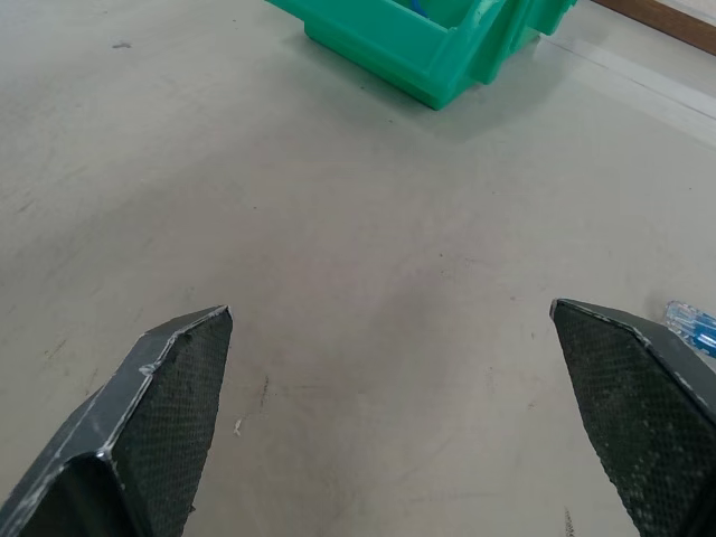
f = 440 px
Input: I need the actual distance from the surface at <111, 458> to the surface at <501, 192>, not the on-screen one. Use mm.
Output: 184
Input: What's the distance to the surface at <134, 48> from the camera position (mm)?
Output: 227
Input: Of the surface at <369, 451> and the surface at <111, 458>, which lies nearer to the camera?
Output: surface at <111, 458>
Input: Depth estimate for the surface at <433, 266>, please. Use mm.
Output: 169
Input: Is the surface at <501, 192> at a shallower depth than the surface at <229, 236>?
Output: No.
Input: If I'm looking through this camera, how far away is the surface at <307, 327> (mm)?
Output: 146
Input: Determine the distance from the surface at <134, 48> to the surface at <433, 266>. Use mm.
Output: 194
